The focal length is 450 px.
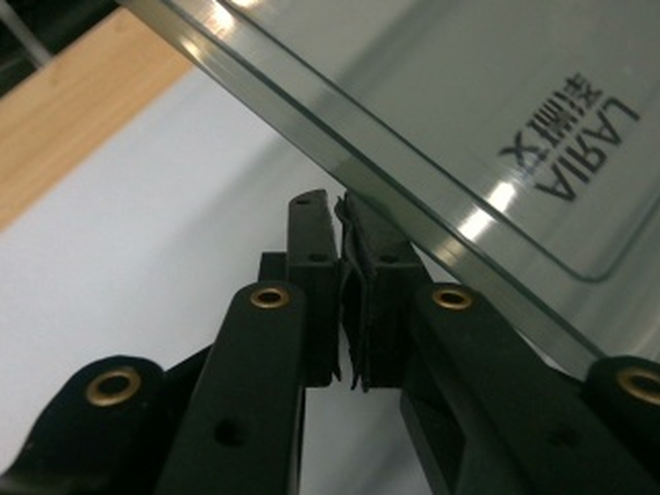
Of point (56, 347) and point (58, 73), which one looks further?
point (58, 73)

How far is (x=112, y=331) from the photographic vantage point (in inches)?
4.74

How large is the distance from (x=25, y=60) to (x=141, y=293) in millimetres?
1556

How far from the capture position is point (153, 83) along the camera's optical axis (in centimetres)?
19.2

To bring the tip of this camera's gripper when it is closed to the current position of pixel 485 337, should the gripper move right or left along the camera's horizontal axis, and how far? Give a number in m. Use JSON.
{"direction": "right", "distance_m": 0.020}

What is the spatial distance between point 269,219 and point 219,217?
1.6cm

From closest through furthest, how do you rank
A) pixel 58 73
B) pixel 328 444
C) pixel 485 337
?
pixel 485 337, pixel 328 444, pixel 58 73

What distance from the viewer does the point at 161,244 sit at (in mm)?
131

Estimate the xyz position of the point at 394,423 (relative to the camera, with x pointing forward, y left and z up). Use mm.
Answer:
(100, -14, -39)

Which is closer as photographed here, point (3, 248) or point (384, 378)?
point (384, 378)

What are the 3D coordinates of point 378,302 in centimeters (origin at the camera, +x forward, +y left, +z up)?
(8.3, -0.9, -1.0)

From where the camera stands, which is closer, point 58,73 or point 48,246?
point 48,246

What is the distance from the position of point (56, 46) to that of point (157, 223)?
1.542 meters

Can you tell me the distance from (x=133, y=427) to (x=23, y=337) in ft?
0.315

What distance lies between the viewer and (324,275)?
0.084m

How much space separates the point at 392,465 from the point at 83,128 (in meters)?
0.179

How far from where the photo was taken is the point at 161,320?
120 mm

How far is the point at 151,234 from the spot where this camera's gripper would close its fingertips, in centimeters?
6.2

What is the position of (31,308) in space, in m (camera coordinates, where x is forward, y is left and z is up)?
(0.127, 0.089, -0.018)

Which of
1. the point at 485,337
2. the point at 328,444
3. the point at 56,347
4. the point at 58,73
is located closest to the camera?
the point at 485,337

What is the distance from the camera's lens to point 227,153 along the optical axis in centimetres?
14.3

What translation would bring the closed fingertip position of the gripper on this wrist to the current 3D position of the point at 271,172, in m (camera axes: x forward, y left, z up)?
(0.025, 0.022, 0.025)

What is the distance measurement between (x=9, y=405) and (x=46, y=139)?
0.122 metres

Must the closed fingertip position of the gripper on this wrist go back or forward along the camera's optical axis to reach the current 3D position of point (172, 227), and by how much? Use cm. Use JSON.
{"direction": "forward", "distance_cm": 2.1}

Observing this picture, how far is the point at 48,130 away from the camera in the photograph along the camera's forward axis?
0.622 ft

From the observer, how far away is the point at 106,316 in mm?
123

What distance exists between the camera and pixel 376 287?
83 mm
